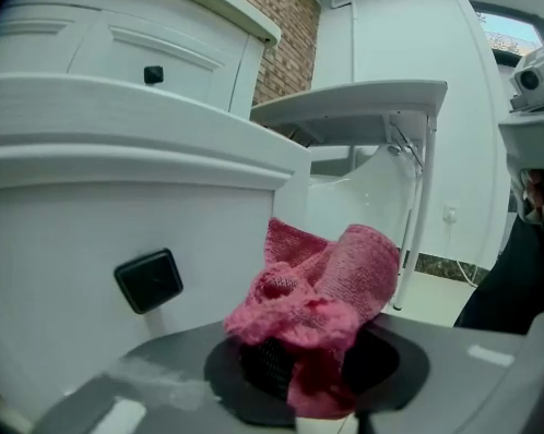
how far away is the cloth located at 318,288 from the camera in this shot
Around 2.8 inches.
If you stretched a string from the spot at pixel 174,194 straight to the cloth located at 318,288, how long would it be?
Around 3.6 inches.
Tell me how far into the scene the spot at pixel 178,125 sits, measured from the camera.
Somewhere near 3.2 inches.
With the spot at pixel 379,176 as zero, what's the depth of the spot at pixel 284,110?
Approximately 7.1 inches.
In three-dimensional space, how far apart are the spot at pixel 379,176 and the spot at pixel 178,125?
I get 22.1 inches.
Distance from camera: which is greater, the spot at pixel 397,167 or the spot at pixel 174,194?
It's the spot at pixel 397,167.
Depth-wise, the spot at pixel 444,314 or the spot at pixel 176,202: which comes first?
The spot at pixel 176,202 is closer.
Judging from the image, how far is the spot at pixel 284,110 from the spot at pixel 176,202?
Roughly 28.3 inches.
